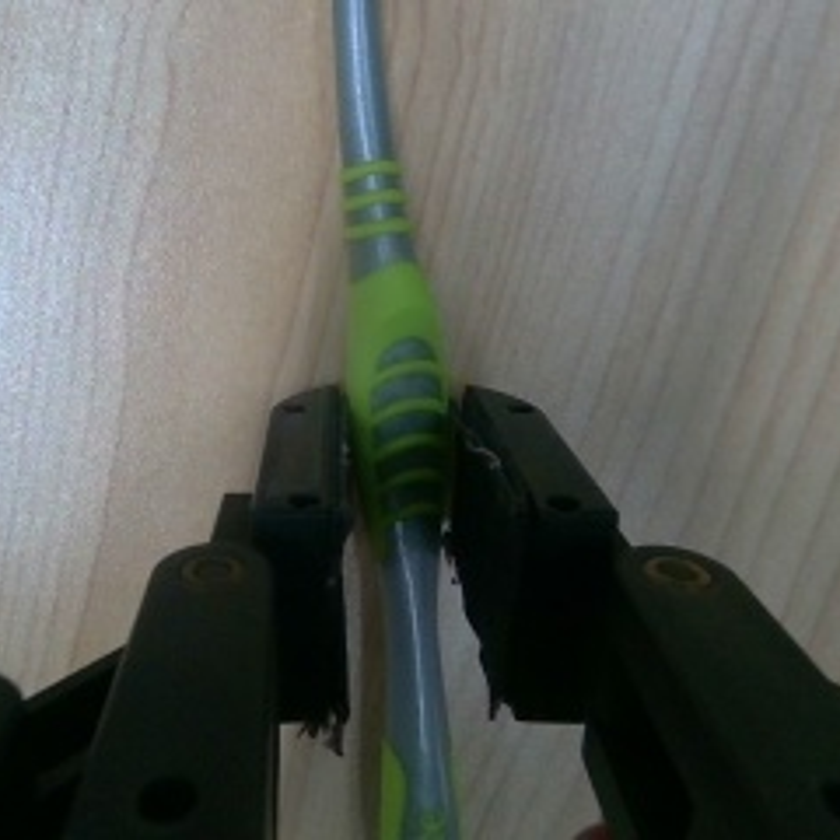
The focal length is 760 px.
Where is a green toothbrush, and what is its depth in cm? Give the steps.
Location: (393, 344)
Edges: (352, 420), (447, 415)
Span in the image = √((447 − 352)² + (420 − 415)²) = 95 px
Physical span ≈ 1.0 cm
Depth = focal length × physical span ÷ span in the image = 760 × 1.0 ÷ 95 = 8.0 cm
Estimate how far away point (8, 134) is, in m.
0.096
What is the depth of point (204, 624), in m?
0.063
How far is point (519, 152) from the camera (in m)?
0.100
